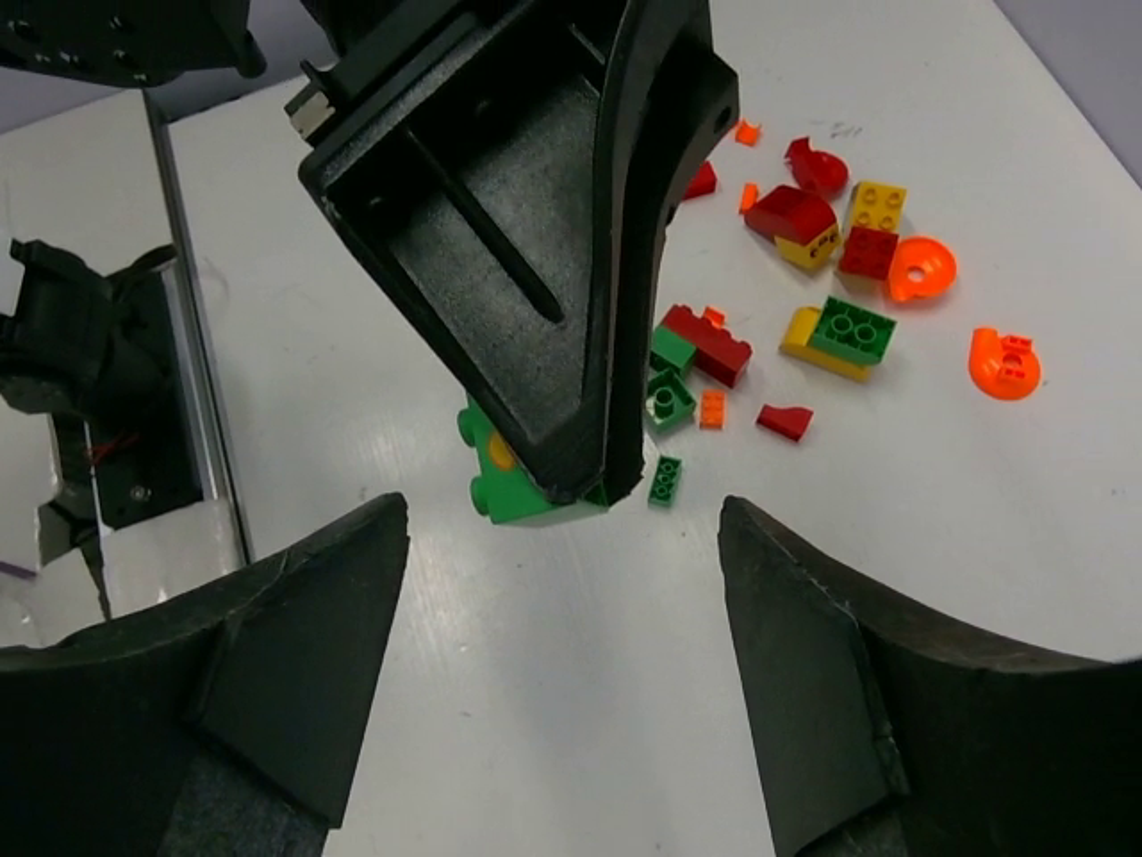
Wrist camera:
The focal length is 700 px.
(1) In image pixel coordinates, with x growing rightward, does the green brick at pixel 671,406 have a larger x value than the green lego at pixel 850,334?
Solution: no
(2) Tracing a straight line with your finger from the green lego at pixel 850,334 toward the green brick at pixel 671,406, do you move left or right?
Solution: left
